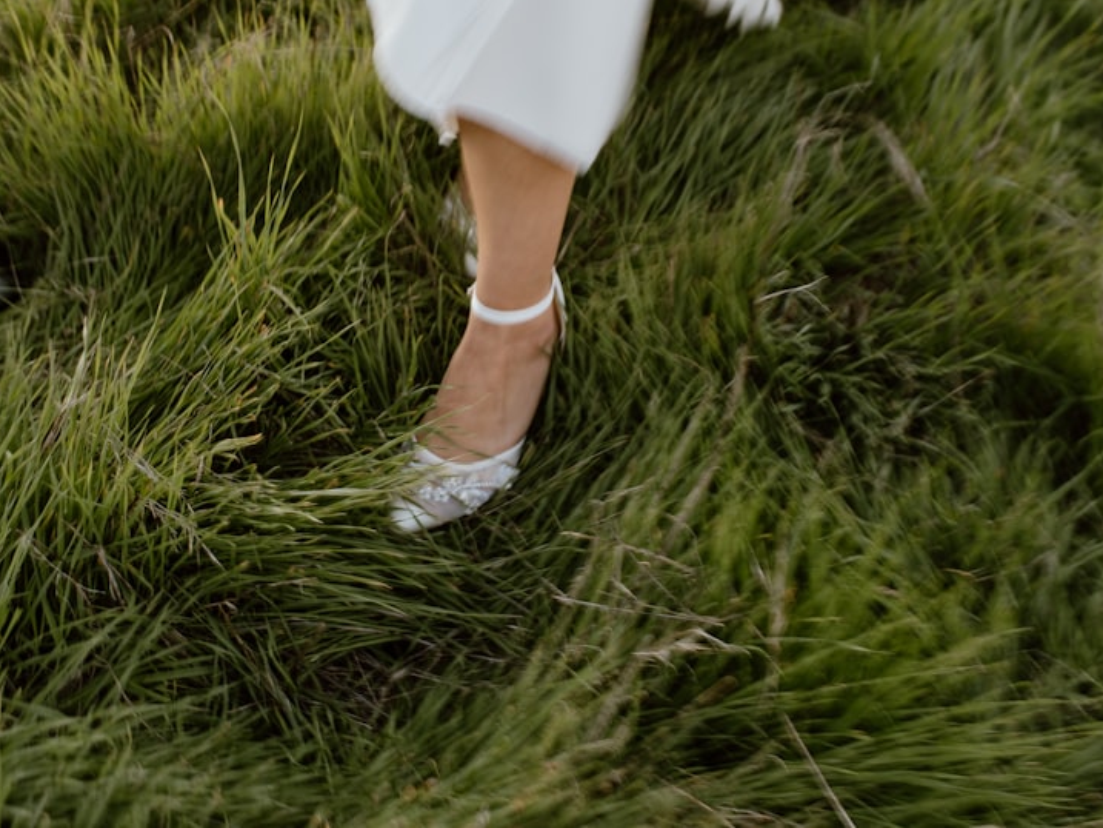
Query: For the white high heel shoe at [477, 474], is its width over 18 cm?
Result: No.
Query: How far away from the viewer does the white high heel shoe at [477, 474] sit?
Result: 112.8 cm.
